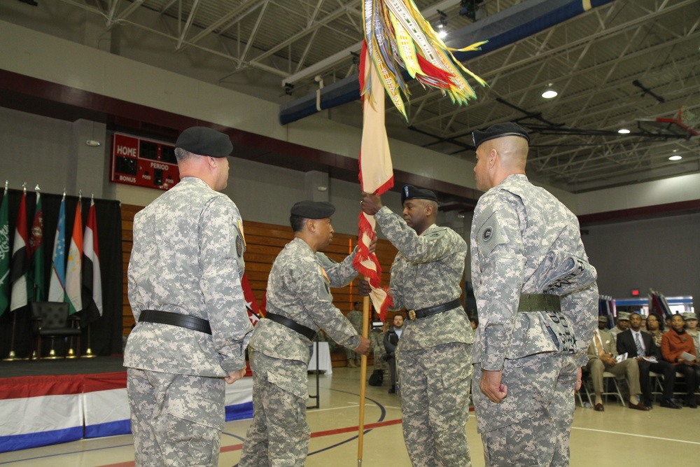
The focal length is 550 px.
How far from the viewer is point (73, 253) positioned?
7891mm

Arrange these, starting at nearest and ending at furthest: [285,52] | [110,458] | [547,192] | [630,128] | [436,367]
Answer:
[547,192], [436,367], [110,458], [285,52], [630,128]

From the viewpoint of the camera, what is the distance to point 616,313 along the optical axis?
1744 centimetres

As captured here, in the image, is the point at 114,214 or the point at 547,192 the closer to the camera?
the point at 547,192

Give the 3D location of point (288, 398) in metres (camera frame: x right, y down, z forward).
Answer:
(-0.31, 0.84, 2.80)

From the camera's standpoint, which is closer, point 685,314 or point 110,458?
point 110,458

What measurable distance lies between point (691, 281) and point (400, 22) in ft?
60.1

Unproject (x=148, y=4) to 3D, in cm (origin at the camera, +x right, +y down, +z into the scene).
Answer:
(-361, -410, 988)

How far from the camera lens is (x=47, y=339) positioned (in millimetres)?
7727

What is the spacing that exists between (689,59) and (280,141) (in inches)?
350

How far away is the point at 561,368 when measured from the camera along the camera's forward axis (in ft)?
6.44

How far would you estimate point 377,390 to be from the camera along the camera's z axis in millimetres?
8617

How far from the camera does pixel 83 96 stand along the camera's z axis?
862cm

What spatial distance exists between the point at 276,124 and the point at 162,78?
248cm

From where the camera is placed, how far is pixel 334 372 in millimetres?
11273

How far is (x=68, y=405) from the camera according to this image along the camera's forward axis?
4770 millimetres

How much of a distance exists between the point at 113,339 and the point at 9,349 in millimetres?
1411

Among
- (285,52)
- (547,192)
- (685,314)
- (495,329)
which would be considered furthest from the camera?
(285,52)

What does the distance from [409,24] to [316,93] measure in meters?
7.31

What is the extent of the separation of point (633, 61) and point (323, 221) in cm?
1144

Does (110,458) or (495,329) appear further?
(110,458)

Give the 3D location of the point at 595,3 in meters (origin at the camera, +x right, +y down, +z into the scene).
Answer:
(3.02, -2.83, 6.78)

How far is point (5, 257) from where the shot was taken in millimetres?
7371
